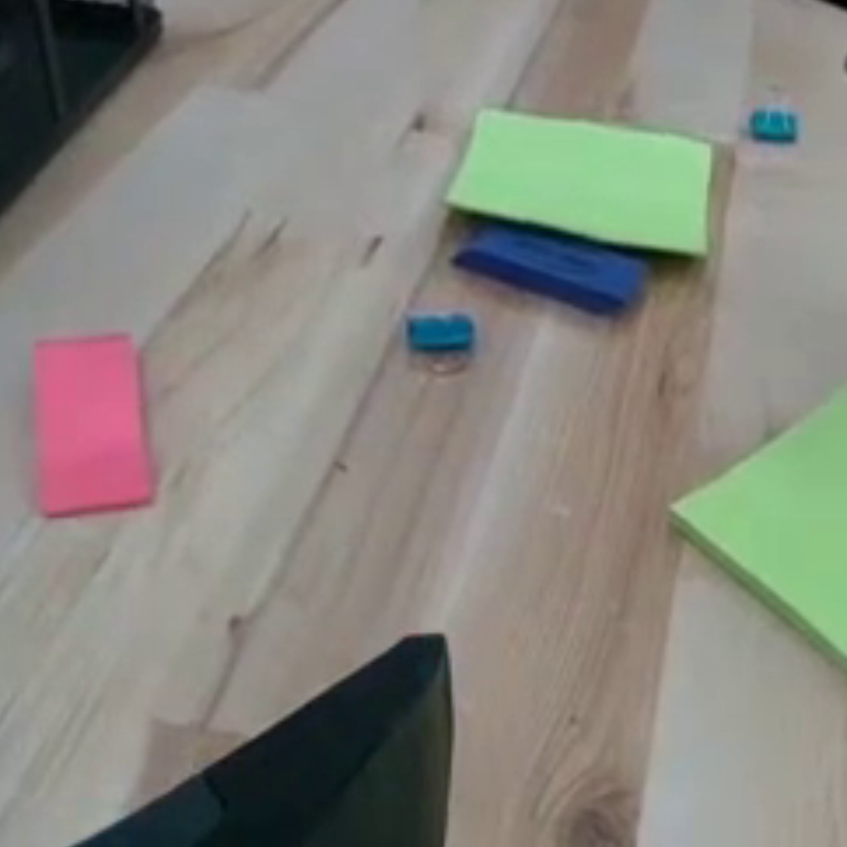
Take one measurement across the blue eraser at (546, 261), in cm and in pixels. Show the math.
Physical size ≈ 4.8 cm
Opposite edges: (474, 237), (640, 293)
Size in pixels = √((640 - 474)² + (293 - 237)²) = 175 px
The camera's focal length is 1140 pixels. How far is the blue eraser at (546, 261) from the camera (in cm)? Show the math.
Depth = focal length × physical size / size in pixels = 1140 × 4.8 / 175 = 31.3 cm
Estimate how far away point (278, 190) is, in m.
0.323
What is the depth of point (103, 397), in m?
0.241
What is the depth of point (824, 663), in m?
0.222
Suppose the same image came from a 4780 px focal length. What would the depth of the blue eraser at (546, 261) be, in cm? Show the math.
Depth = focal length × physical size / size in pixels = 4780 × 4.8 / 175 = 131.1 cm
